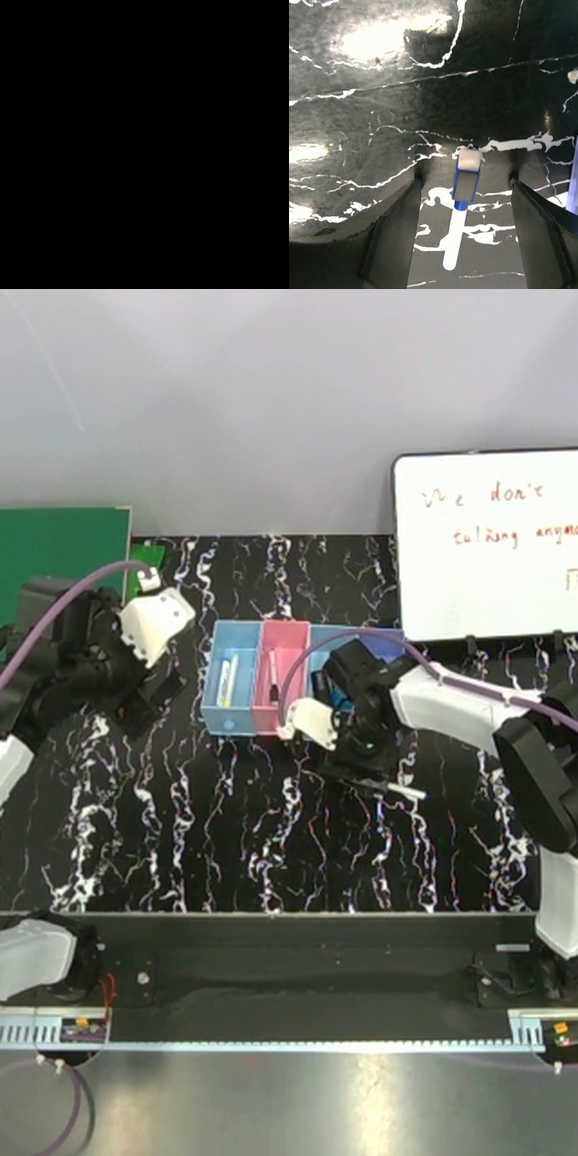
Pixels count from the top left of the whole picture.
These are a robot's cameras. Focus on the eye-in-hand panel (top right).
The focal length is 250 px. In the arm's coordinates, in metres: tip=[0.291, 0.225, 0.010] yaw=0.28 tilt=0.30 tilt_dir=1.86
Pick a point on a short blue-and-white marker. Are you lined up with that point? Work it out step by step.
Short blue-and-white marker: pixel (466, 179)
Going straight down, the gripper lands at: (464, 186)
Error right in the picture: about 0.002 m
Error up in the picture: about 0.012 m
Picture right, in the arm's axes = (cos(yaw), sin(yaw)) = (cos(0.28), sin(0.28)) = (0.961, 0.276)
Picture up, in the arm's axes = (-sin(yaw), cos(yaw)) = (-0.276, 0.961)
Move = error right * picture right + error up * picture up = 0.002 * (0.961, 0.276) + 0.012 * (-0.276, 0.961) = (-0.001, 0.012) m
New position = tip + move = (0.291, 0.225) + (-0.001, 0.012) = (0.290, 0.237) m
Length of the move = sqrt((-0.001)^2 + 0.012^2) = 0.012 m
Lined up (within 0.02 m)? 0.012 < 0.02, so yes
